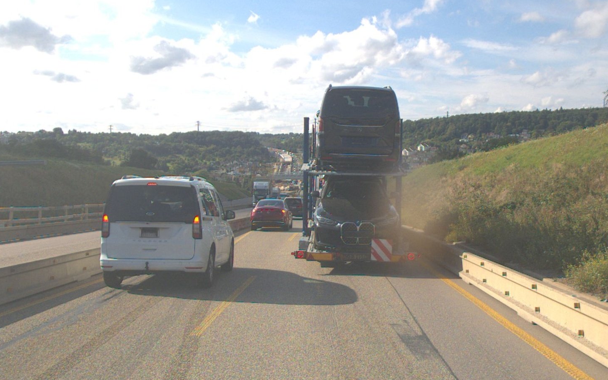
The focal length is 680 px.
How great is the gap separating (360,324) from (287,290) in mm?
3155

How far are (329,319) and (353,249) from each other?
6.73 m

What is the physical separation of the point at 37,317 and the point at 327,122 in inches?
289

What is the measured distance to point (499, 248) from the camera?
1706cm

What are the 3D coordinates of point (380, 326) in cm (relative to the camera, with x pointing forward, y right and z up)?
(813, 93, -158)

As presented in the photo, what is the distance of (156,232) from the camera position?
10.7m

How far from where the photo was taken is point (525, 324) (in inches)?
325

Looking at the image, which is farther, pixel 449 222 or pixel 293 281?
pixel 449 222

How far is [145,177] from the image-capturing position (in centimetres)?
1092

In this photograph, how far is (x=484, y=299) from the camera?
10.3 m

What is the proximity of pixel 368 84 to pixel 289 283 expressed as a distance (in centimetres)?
455

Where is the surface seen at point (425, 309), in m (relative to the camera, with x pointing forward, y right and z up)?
(9.37, 1.70, -1.60)

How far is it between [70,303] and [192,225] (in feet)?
6.78

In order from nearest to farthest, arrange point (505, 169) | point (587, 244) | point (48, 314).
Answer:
point (48, 314) → point (587, 244) → point (505, 169)

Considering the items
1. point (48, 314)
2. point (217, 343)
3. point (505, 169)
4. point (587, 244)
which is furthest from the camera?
point (505, 169)

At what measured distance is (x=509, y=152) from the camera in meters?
57.6

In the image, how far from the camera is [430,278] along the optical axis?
1291cm

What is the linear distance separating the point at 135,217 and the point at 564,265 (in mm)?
8308

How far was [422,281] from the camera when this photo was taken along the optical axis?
12.5m

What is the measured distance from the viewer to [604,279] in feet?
33.5

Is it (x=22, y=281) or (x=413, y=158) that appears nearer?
(x=22, y=281)

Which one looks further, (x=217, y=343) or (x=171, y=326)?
(x=171, y=326)

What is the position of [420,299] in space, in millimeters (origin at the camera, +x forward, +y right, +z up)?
(10259, 1785, -1597)
